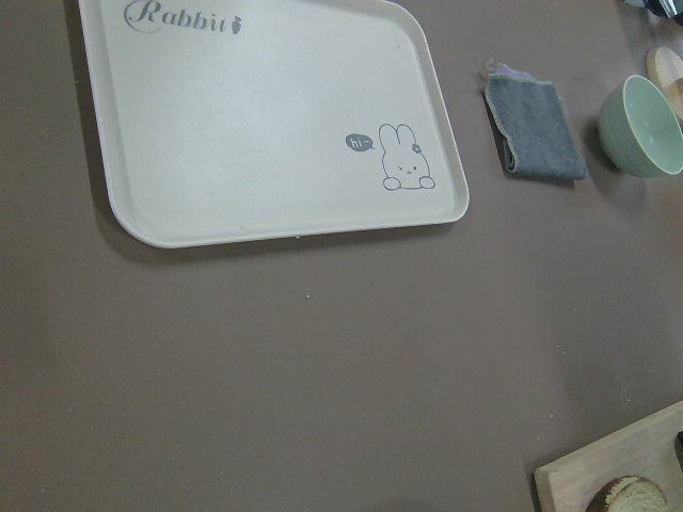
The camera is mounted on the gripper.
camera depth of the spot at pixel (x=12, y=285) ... 26 cm.
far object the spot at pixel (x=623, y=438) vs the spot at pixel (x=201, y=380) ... The spot at pixel (x=623, y=438).
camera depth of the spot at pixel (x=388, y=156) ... 43 cm.
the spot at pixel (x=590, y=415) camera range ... 49 cm.
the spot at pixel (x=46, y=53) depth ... 30 cm.
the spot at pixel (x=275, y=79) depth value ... 39 cm.
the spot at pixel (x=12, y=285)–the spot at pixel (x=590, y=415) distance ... 50 cm.
